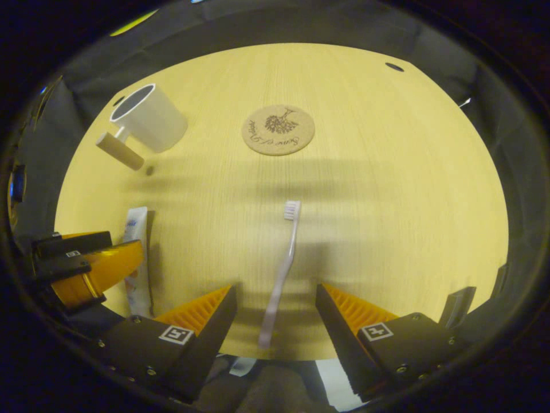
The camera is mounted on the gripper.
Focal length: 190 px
- Please give distance of the toothbrush at (282, 269) from the spot at pixel (267, 350). Use mm. Roughly is fine. Digits only.
= 112
- From this vantage point, how far off is the toothbrush at (282, 269)? Use mm. Roughly is fine. Digits only.
= 163
- Looking at this photo, what's the depth of the coaster at (278, 129)? Use mm. Roughly is fine. Digits only.
= 207
- What distance is the spot at pixel (353, 260) from the camera at? Use mm. Roughly is fine. Digits only.
= 160
